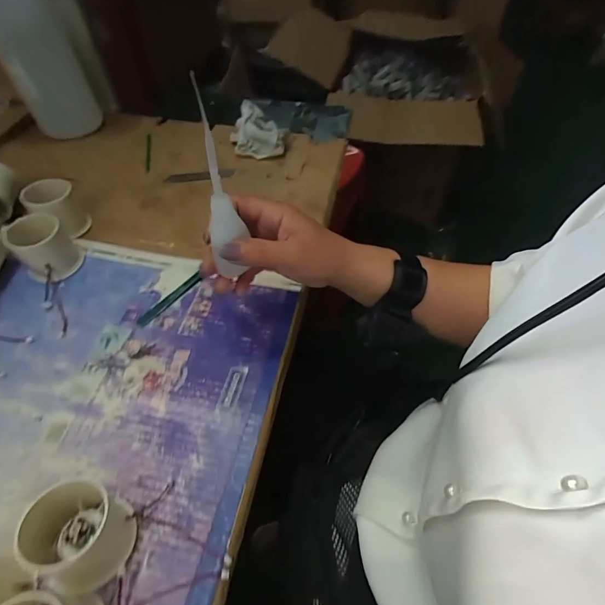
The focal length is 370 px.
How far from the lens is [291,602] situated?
33.9cm

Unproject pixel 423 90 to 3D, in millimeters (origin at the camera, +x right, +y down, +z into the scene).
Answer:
(497, -875, 1530)

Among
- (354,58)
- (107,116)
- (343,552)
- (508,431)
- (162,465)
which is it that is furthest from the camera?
(354,58)

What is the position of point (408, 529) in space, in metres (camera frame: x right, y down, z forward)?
(0.080, 0.170, 0.273)

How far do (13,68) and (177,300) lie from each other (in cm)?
43.9

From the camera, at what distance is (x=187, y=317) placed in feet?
1.234

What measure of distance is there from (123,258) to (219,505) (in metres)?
0.294

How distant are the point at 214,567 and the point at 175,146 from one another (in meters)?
0.547

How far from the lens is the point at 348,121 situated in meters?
0.649

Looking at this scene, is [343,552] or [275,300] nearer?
[343,552]

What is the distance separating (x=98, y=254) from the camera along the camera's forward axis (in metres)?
0.428

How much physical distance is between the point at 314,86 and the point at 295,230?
3.636 ft

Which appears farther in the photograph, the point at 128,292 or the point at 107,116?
the point at 107,116

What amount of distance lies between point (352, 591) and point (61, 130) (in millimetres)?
731

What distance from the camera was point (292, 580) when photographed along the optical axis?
1.154ft

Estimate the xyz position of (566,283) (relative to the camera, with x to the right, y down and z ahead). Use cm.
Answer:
(16.7, -1.2, 23.2)

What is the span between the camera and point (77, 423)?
31.0cm

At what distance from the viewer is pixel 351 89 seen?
1373 millimetres

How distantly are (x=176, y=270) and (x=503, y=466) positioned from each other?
35.8 cm

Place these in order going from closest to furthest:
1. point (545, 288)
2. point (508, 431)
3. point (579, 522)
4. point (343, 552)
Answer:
point (579, 522) → point (508, 431) → point (545, 288) → point (343, 552)

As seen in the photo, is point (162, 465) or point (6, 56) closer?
point (162, 465)

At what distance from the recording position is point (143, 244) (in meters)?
0.438

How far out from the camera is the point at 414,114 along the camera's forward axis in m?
1.310
